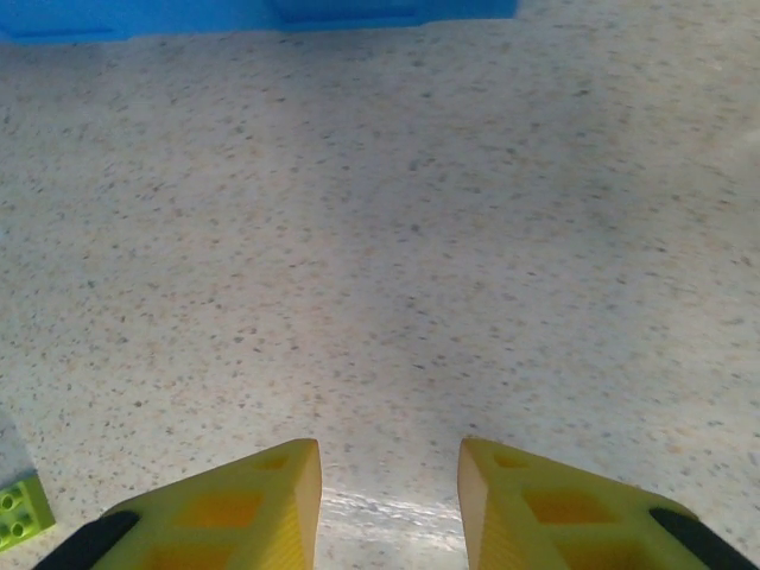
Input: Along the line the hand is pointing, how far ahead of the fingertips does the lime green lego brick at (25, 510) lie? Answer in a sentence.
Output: The fingertips would draw level with the lime green lego brick at (25, 510) after a forward move of 10.7 centimetres.
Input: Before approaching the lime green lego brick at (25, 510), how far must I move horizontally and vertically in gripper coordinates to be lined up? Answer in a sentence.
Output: The sideways and vertical offset from the gripper's axis to the lime green lego brick at (25, 510) is 20.1 centimetres left and 15.2 centimetres down.
